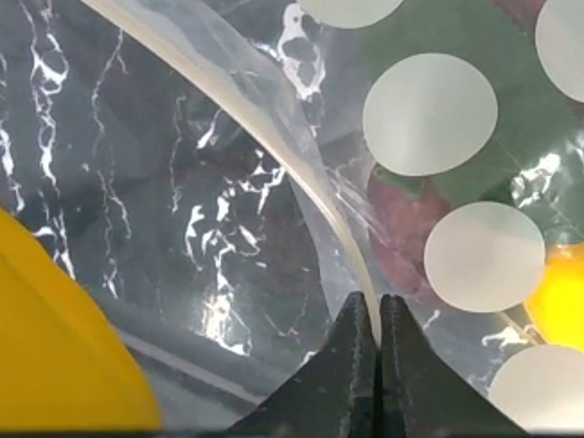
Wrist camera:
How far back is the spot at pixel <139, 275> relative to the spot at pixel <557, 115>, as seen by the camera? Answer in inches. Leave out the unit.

10.3

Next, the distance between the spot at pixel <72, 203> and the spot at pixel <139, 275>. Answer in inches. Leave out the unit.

2.3

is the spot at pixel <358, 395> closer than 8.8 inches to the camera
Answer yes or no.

yes

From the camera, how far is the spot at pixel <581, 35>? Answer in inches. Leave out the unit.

6.5

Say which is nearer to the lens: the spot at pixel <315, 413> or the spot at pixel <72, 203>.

spot at pixel <315, 413>

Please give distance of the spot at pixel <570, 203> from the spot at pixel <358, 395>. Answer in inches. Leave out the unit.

4.1

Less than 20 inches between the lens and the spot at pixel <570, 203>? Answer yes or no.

yes

